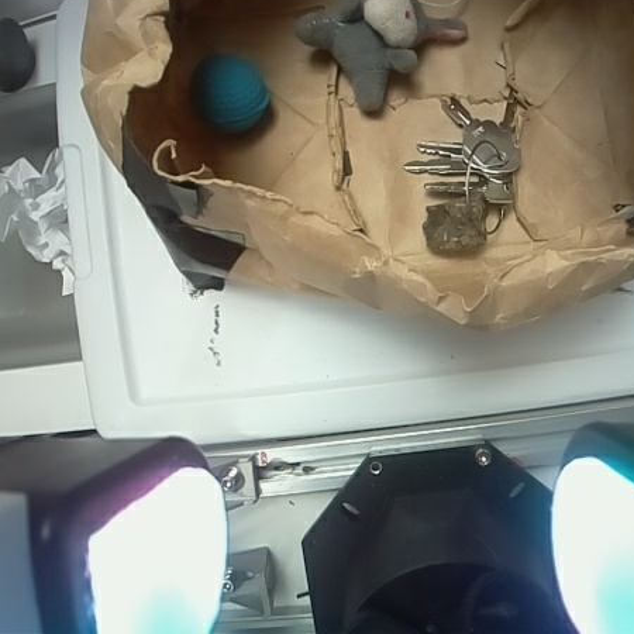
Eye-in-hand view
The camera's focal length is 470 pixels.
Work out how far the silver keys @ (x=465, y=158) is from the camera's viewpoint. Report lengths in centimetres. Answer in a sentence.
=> The distance between the lens and the silver keys @ (x=465, y=158) is 26.5 centimetres.
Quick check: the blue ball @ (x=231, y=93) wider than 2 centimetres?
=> yes
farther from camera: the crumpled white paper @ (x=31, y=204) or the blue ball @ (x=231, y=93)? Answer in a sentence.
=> Of the two, the crumpled white paper @ (x=31, y=204) and the blue ball @ (x=231, y=93), the farther is the crumpled white paper.
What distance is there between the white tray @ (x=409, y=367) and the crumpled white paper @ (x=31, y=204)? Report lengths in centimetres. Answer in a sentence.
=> The segment joining the white tray @ (x=409, y=367) and the crumpled white paper @ (x=31, y=204) has a length of 27.7 centimetres.
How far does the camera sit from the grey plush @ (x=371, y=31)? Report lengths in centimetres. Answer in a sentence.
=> The distance between the lens and the grey plush @ (x=371, y=31) is 24.0 centimetres.
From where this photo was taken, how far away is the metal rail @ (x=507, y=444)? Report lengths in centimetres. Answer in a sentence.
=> The z-distance from the camera to the metal rail @ (x=507, y=444) is 26.7 centimetres.
